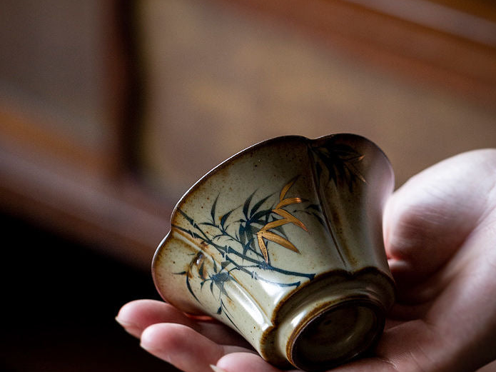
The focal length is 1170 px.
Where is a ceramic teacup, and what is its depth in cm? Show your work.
Location: (287, 249)
Endpoints: (165, 298), (392, 189)
Size in the image = √((392 − 165)² + (298 − 189)²) = 252 px
True size ≈ 7.7 cm
Distance = focal length × true size / size in the image = 1170 × 7.7 / 252 = 35.8 cm
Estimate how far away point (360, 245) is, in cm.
36.0
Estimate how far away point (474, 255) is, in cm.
38.8
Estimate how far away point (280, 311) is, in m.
0.350
